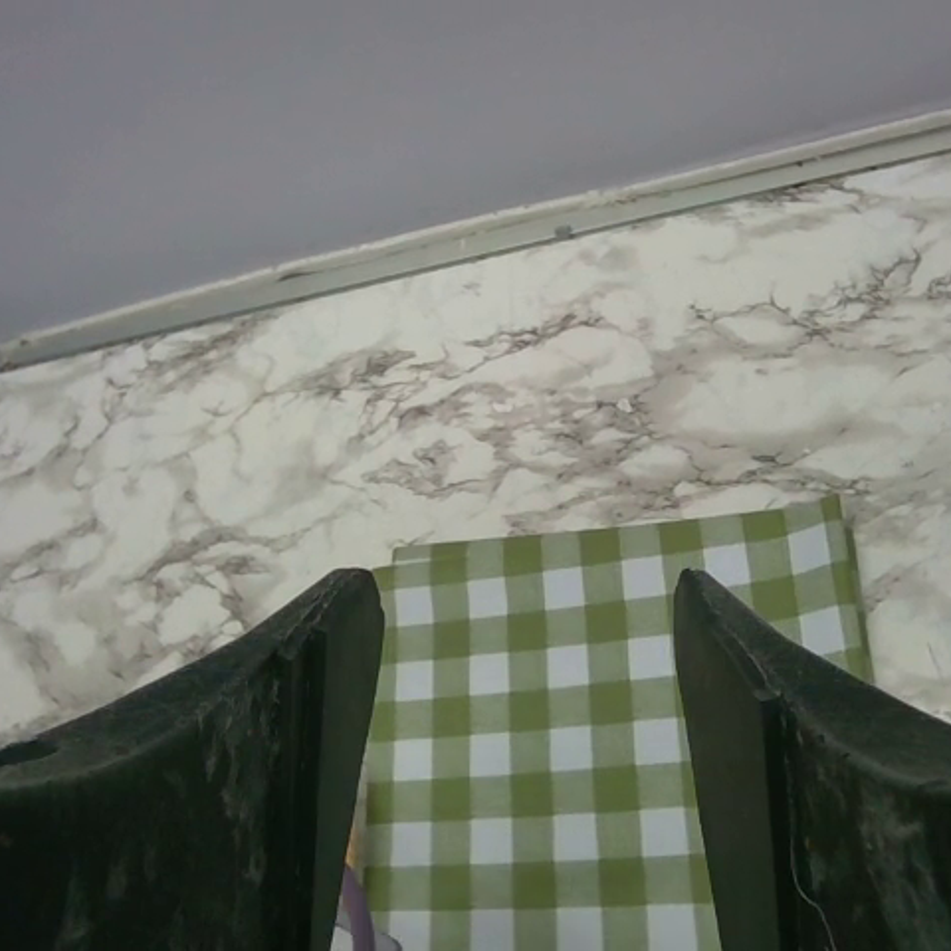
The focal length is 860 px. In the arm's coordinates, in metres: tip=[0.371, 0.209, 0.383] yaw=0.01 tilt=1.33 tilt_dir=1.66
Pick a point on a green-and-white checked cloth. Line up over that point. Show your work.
Green-and-white checked cloth: pixel (533, 827)
Where the gripper would land: (757, 789)
Gap right in the image ~ -0.127 m
Gap up in the image ~ -0.016 m
Image right, in the arm's axes = (cos(yaw), sin(yaw)) = (cos(0.01), sin(0.01)) = (1.000, 0.010)
Image up, in the arm's axes = (-sin(yaw), cos(yaw)) = (-0.010, 1.000)
Move = gap right * image right + gap up * image up = -0.127 * (1.000, 0.010) + (-0.016) * (-0.010, 1.000) = (-0.127, -0.017) m
Goal = tip + move = (0.371, 0.209) + (-0.127, -0.017) = (0.244, 0.192) m
Length of the move = sqrt((-0.127)**2 + (-0.017)**2) = 0.128 m
Lined up before moving (within 0.02 m)? 0.128 >= 0.02, so no
